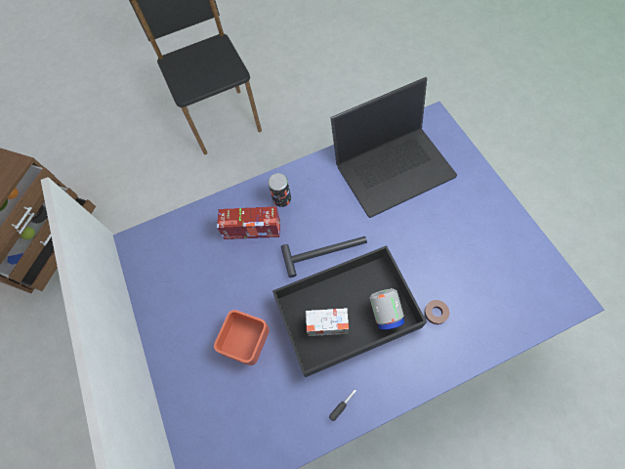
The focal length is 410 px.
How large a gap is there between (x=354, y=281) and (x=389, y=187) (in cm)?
36.9

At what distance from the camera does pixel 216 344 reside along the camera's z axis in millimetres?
1197

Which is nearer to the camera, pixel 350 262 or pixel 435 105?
pixel 350 262

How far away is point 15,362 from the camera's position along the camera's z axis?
2147 mm

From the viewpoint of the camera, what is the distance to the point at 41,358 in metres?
2.150

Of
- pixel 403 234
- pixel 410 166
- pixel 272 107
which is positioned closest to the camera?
pixel 403 234

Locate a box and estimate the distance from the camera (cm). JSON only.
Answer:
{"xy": [327, 321], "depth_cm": 119.7}

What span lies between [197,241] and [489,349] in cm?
98.4

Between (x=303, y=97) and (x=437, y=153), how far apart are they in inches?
60.89

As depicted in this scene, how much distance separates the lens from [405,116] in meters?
1.459

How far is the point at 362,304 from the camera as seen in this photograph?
50.51 inches

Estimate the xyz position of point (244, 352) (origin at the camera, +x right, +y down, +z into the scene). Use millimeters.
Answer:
(-204, 354, 1241)

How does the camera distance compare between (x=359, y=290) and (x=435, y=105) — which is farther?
(x=435, y=105)

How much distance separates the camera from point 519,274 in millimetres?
1299

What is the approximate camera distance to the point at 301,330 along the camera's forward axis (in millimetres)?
1259

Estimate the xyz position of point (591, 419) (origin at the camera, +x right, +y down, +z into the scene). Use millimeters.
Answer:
(1275, 846, 1886)

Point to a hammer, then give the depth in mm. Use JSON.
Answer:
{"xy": [315, 253], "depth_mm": 1341}

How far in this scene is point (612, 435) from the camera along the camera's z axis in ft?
6.087

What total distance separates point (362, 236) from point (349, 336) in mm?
326

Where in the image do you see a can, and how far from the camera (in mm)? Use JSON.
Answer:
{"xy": [279, 190], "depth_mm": 1342}
